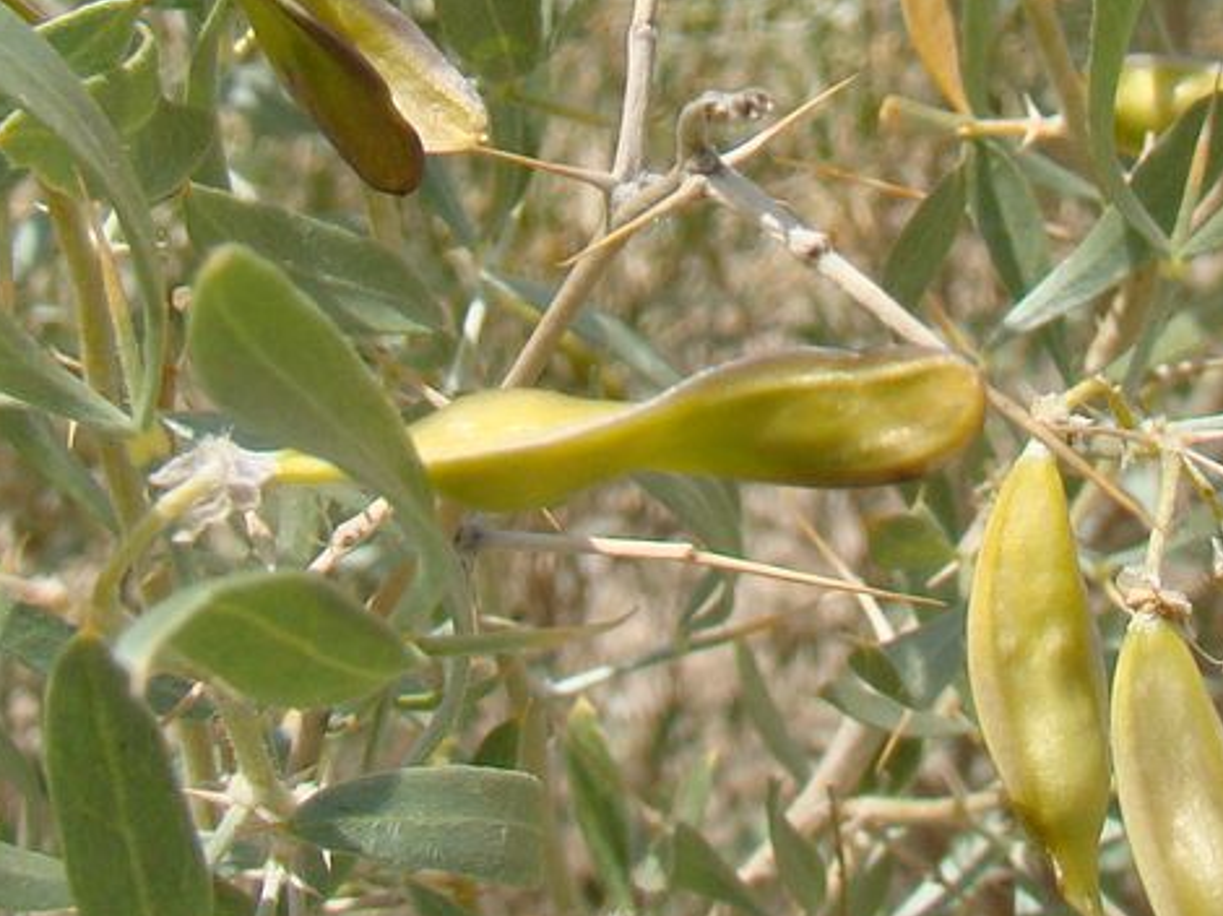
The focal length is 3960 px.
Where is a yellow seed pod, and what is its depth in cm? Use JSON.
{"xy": [706, 430], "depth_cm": 16.5}
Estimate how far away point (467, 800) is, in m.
0.20
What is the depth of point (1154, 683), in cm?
18.1
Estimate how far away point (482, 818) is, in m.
0.20
